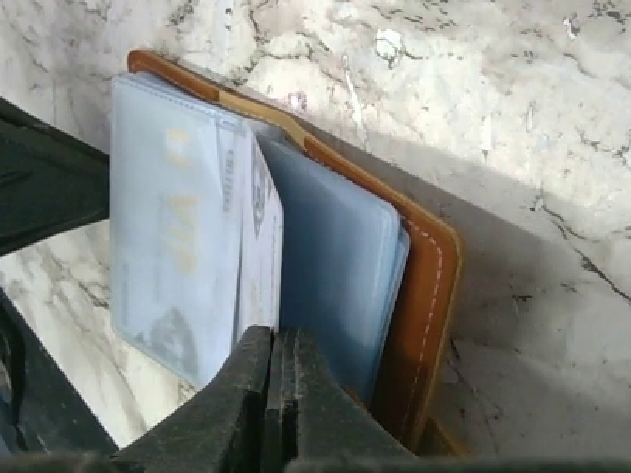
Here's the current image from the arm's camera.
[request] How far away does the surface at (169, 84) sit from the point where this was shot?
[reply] about 209mm
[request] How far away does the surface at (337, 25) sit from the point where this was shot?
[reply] about 158mm
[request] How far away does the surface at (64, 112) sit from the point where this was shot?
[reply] about 289mm
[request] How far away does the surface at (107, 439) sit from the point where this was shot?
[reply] about 323mm
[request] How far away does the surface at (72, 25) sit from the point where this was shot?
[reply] about 268mm
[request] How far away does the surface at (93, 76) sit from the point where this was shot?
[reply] about 260mm
